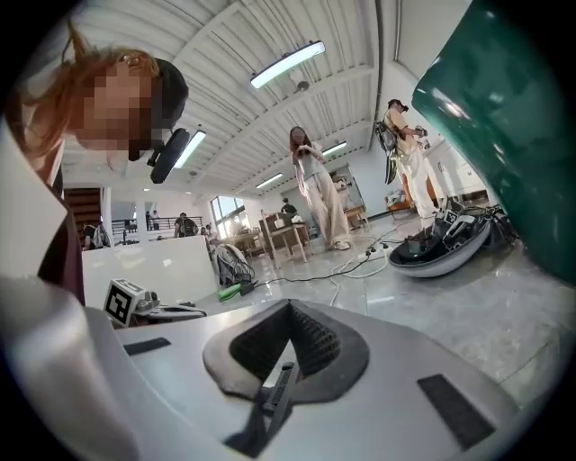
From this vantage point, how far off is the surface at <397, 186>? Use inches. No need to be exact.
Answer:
140 inches
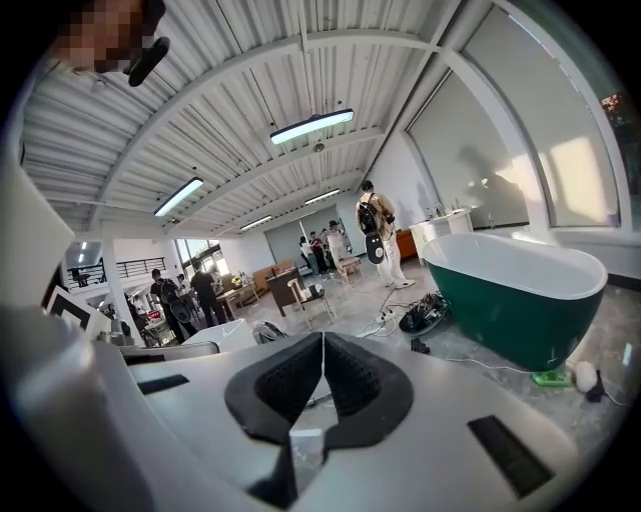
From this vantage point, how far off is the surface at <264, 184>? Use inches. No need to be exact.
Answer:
135 inches
